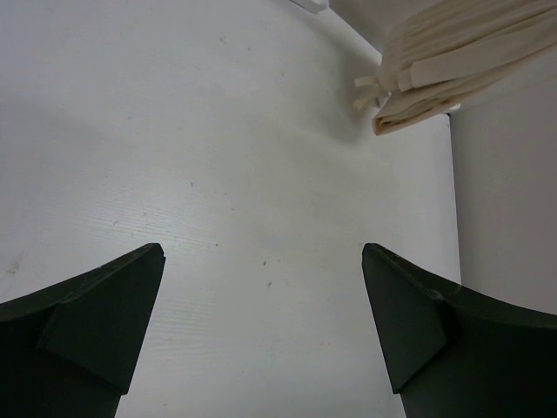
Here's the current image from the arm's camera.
Tell which is farther away: the point at x=192, y=269 or the trousers at x=452, y=52.
Answer:
The trousers at x=452, y=52
Is the point at x=261, y=241 nearer the camera than the point at x=481, y=183 is?
Answer:
Yes
The point at x=228, y=336 from the trousers at x=452, y=52, distance?
Answer:
506 mm
